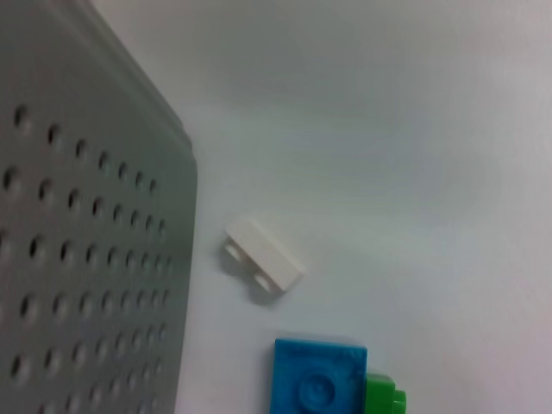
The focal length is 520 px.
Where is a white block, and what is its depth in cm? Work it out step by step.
Location: (250, 241)
Edge pixels: (231, 225), (290, 284)
Size in the image = sqrt((290 - 231)^2 + (284 - 225)^2) = 83 px
Real size: about 3.0 cm
Depth = focal length * real size / size in the image = 520 * 3.0 / 83 = 18.8 cm
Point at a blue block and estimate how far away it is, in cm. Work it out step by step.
Location: (319, 377)
Edge pixels: (272, 376), (364, 382)
Size in the image = sqrt((364 - 272)^2 + (382 - 376)^2) = 92 px
Real size: about 3.1 cm
Depth = focal length * real size / size in the image = 520 * 3.1 / 92 = 17.5 cm
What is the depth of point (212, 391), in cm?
19.3
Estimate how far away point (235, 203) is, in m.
0.200
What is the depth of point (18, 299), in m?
0.090
